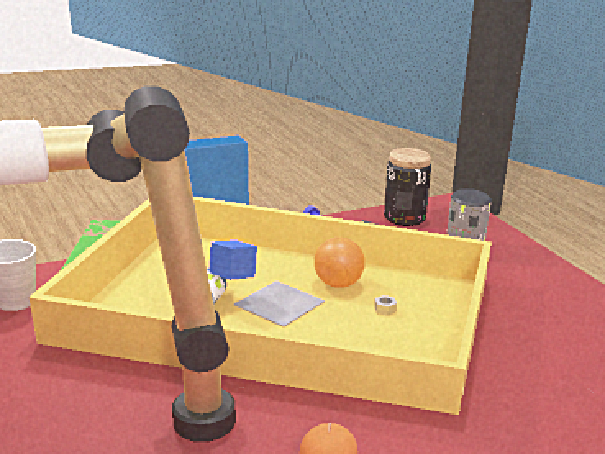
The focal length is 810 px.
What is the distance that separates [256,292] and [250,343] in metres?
0.239

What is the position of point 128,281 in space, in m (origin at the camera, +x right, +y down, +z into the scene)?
(-0.276, 0.090, 1.366)

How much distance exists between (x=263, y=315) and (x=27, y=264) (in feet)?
1.130

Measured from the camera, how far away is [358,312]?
1.289m

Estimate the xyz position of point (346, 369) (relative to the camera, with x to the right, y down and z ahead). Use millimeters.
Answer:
(58, 190, 1074)

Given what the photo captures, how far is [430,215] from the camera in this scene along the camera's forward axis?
1655 mm

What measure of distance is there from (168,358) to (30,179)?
1.197ft

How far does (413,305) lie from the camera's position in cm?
131.0

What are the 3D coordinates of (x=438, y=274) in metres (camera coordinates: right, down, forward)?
(0.238, 0.083, 1.411)

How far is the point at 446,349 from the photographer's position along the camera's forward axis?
3.911 ft

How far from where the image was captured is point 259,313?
1273 mm

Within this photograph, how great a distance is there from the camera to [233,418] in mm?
1024

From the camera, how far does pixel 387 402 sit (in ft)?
3.534

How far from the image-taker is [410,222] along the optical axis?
1.595 meters

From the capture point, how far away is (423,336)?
122.5cm
